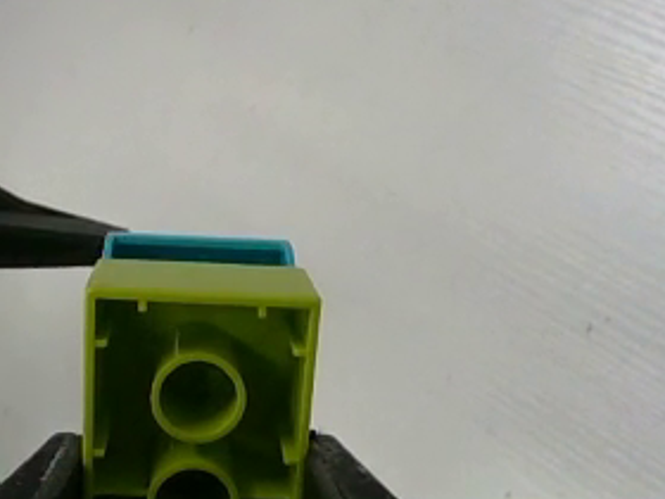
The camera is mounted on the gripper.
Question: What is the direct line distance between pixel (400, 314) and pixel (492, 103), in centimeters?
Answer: Estimated: 9.4 cm.

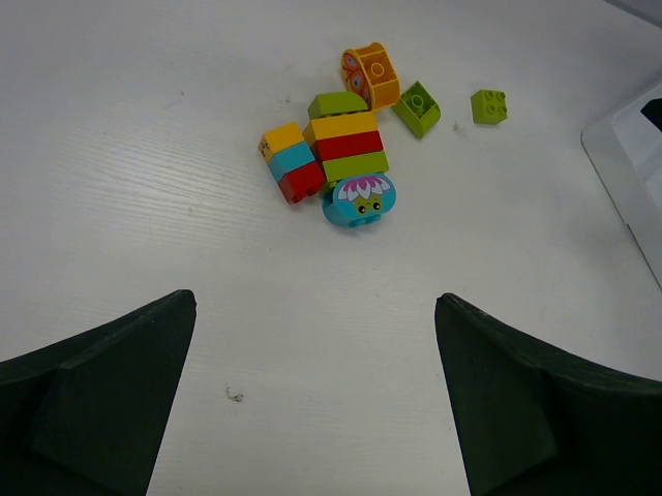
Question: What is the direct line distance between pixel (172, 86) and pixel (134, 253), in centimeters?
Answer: Estimated: 14.9 cm.

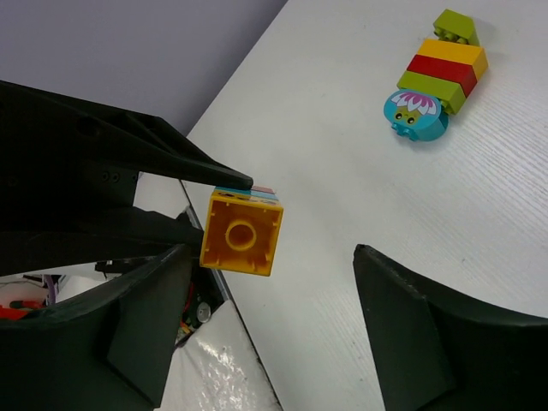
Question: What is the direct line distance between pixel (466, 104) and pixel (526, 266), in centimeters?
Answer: Estimated: 17.1 cm.

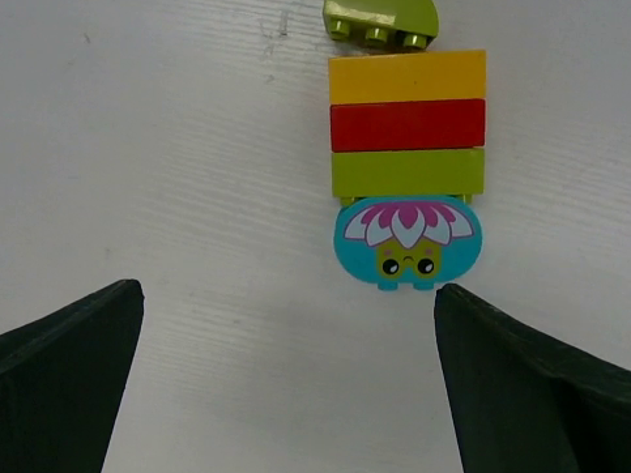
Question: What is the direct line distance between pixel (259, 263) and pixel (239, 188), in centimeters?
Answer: Estimated: 3.8 cm.

